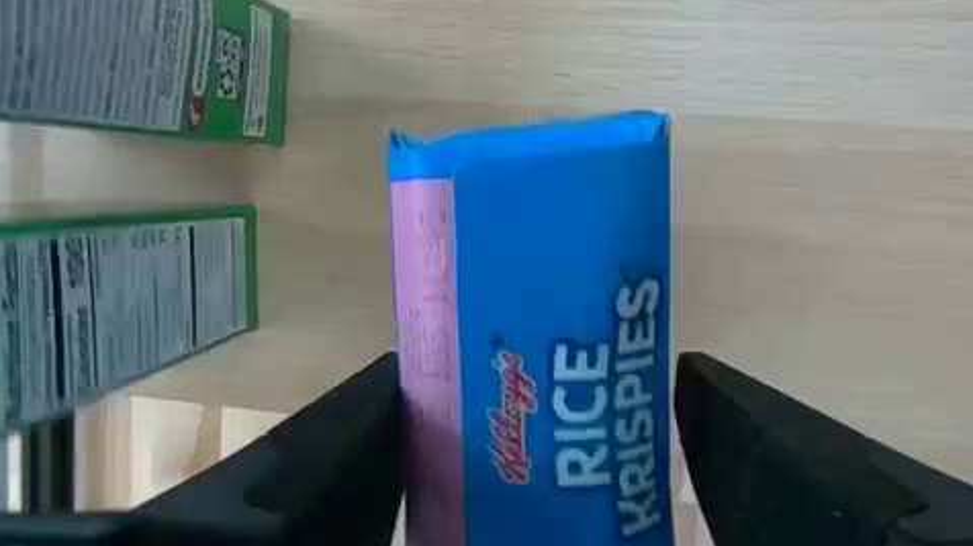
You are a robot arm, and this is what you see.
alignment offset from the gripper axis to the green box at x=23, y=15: 8.6 cm left / 5.8 cm up
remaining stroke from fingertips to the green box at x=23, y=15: 1.7 cm
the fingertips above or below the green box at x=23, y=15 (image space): below
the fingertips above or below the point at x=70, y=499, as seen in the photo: above
